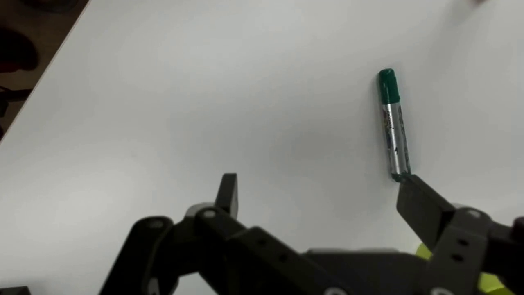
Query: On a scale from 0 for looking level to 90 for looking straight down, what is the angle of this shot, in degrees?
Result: 74
